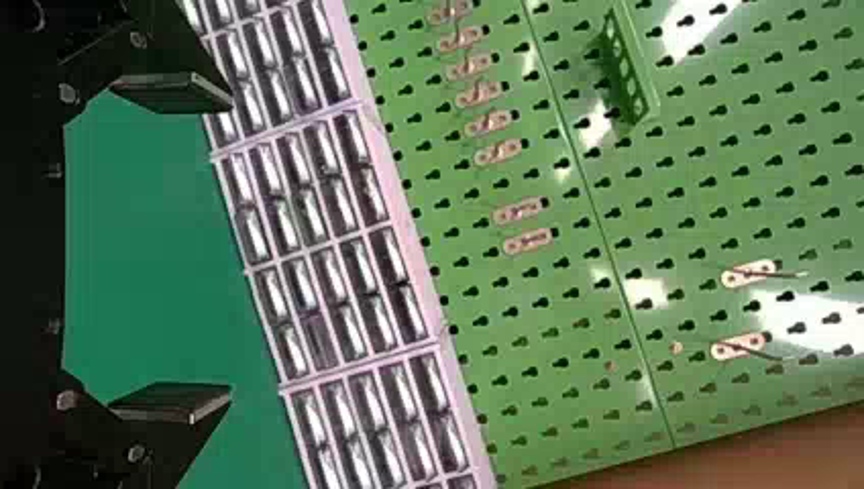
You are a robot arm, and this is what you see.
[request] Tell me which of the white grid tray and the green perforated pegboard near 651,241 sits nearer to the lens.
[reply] The white grid tray is closer.
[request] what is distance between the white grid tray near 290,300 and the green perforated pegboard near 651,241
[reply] ~0.541 meters
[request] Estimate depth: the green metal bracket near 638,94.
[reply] That's 0.627 meters.
